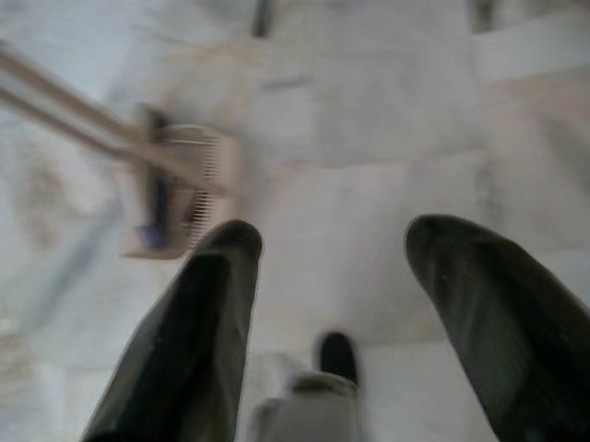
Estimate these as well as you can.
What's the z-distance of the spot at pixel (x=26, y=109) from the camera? 372 mm
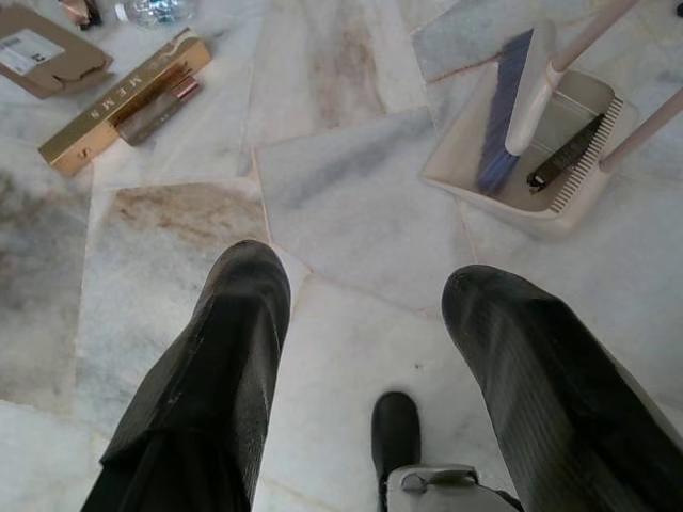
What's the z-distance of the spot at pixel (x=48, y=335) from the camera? 756 mm
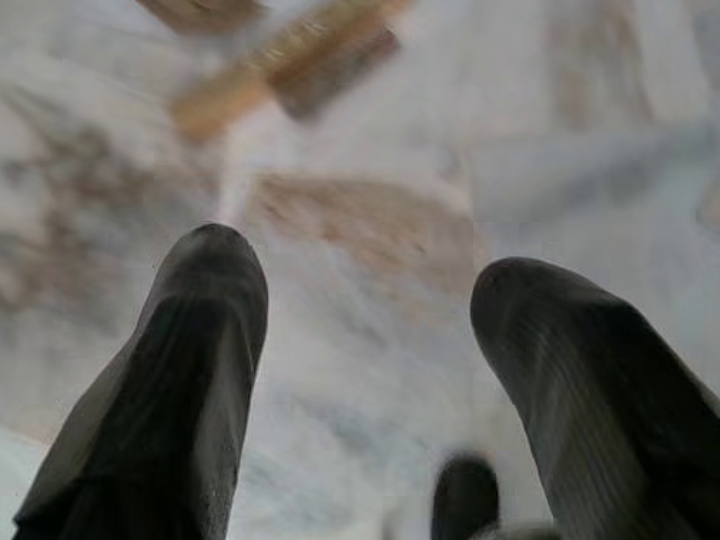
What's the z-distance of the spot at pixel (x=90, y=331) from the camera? 698 mm
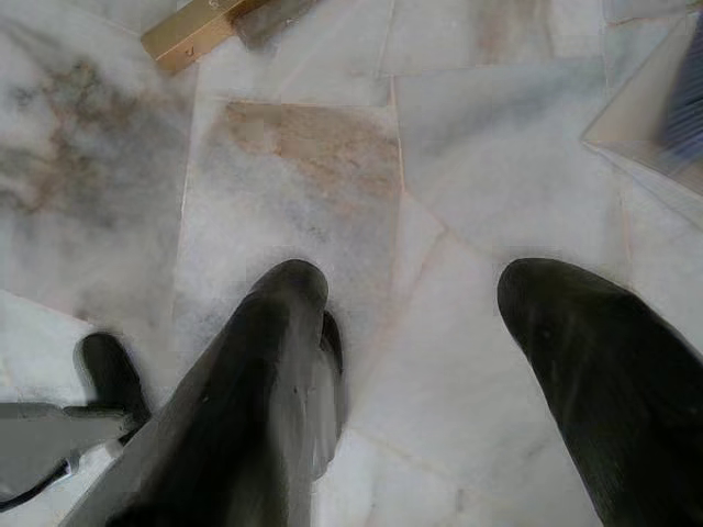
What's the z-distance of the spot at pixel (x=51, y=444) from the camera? 414 mm
